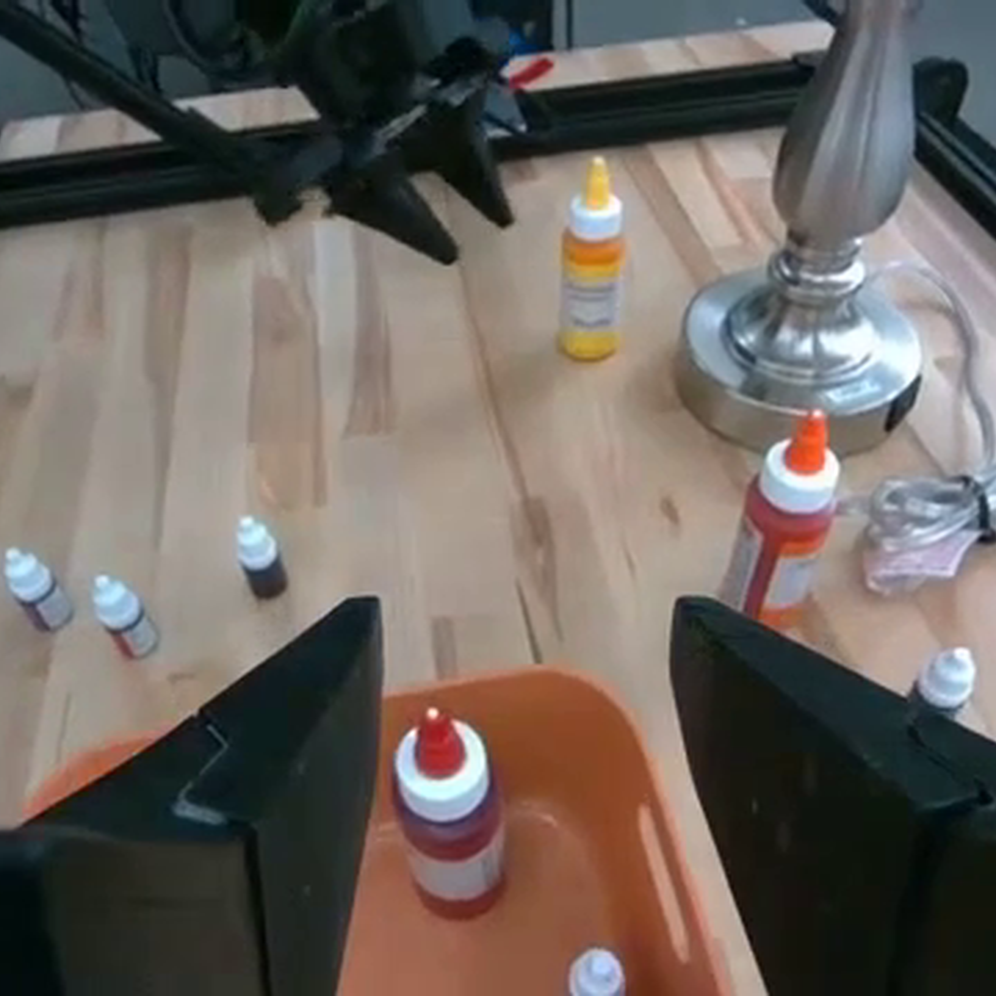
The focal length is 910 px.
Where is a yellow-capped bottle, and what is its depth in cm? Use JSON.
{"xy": [596, 211], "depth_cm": 47.0}
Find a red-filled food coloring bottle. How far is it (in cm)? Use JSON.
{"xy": [444, 784], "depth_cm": 26.3}
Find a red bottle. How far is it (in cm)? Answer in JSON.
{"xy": [787, 510], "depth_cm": 34.4}
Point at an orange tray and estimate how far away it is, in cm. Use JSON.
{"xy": [596, 895], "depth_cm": 32.8}
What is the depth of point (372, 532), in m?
0.458
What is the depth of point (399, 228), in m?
0.489
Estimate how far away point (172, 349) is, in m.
0.568
